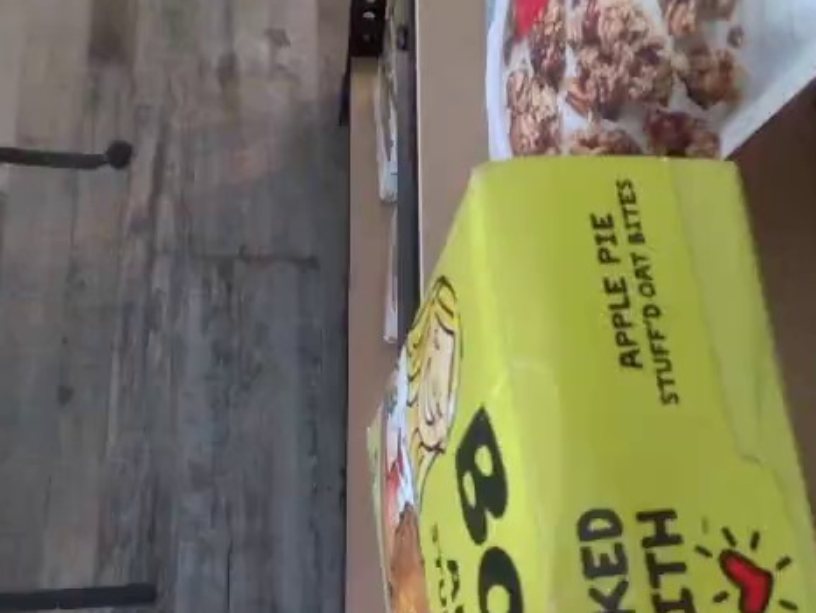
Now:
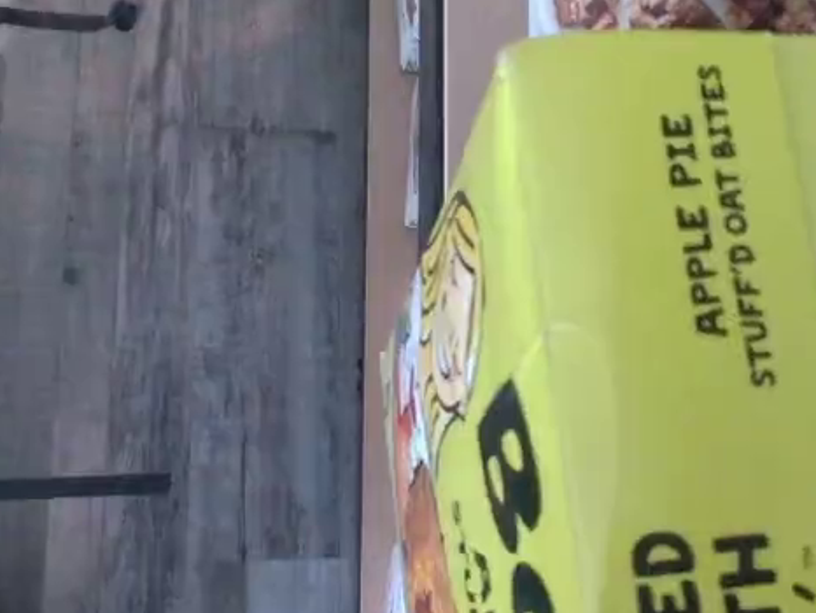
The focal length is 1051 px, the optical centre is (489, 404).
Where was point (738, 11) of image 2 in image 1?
[654, 142]
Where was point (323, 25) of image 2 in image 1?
[307, 161]
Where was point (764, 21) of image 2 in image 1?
[676, 150]
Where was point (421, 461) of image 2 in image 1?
[407, 504]
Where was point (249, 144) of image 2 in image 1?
[237, 271]
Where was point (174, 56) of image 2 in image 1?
[167, 192]
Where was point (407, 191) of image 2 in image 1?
[385, 309]
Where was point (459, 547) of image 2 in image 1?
[436, 562]
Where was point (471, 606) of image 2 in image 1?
[443, 610]
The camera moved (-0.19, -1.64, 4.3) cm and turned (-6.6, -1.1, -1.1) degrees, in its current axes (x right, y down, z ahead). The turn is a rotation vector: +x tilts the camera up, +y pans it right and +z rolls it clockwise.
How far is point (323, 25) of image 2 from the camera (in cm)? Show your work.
Match in image 1: (307, 161)
Lens distortion: small
With the camera's turn undone = (307, 161) rotated by (6.6, 1.1, 1.1) degrees = (328, 27)
Parallax in x = 328 - 323 = 5 px, too small to triangulate
Depth ~ 109.7 cm
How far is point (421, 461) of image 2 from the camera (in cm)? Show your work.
Match in image 1: (407, 504)
Lens distortion: small
With the camera's turn undone = (407, 504) rotated by (6.6, 1.1, 1.1) degrees = (427, 381)
Parallax in y = 381 - 461 = -80 px
Pixels from centre = 381 - 404 = -23 px
Depth = (focal length * move down - pixels from centre * move ahead) / parallax = (1051 * (-1.64) - (-23) * 4.3) / (-80) = (-1723.64 - (-98.9)) / (-80) = -1624.74 / (-80) = 20.3 cm
